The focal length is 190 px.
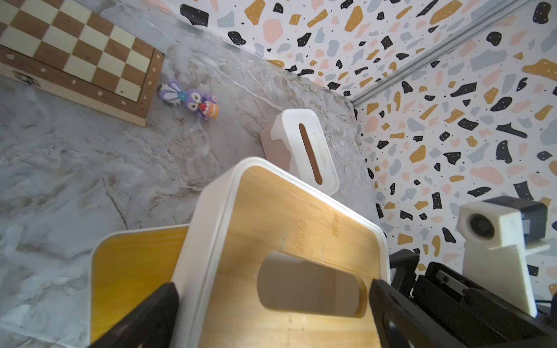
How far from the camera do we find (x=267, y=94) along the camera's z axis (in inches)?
19.75

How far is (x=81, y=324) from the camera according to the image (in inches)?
8.81

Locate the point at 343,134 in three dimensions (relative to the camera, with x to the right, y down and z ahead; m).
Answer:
(0.249, -0.156, 0.708)

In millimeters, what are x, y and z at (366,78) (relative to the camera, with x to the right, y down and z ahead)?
(338, -357, 725)

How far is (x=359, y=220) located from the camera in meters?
0.166

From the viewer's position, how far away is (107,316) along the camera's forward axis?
0.349ft

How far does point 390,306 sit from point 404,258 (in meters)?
0.180

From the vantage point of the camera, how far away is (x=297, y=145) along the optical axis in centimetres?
39.9

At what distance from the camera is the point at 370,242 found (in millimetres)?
172

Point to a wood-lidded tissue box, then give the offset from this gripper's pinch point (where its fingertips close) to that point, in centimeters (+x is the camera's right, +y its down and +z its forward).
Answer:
[287,217], offset (0.7, -2.9, 2.6)

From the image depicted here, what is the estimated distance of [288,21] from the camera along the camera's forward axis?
1.518 ft

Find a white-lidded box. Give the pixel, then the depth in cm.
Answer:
(303, 150), 41.0 cm

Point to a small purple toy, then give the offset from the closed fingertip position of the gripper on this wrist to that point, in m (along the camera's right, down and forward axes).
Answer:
(189,99), offset (-0.149, -0.182, 0.244)

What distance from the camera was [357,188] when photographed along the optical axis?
2.247ft

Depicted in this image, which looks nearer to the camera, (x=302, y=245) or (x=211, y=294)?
(x=211, y=294)

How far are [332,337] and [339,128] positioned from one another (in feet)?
2.181

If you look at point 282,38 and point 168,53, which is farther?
point 282,38

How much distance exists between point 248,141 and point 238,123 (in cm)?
4.3

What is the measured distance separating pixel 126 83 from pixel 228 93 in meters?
0.189

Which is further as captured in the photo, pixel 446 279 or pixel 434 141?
pixel 434 141
